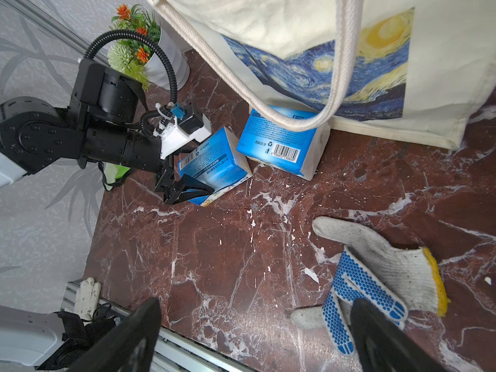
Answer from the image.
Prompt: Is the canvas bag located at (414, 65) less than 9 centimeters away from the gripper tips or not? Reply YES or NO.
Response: NO

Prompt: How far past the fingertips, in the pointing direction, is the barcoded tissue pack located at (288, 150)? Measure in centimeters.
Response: ~25 centimeters

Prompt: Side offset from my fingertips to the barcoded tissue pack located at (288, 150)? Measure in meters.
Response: 0.05 meters to the right

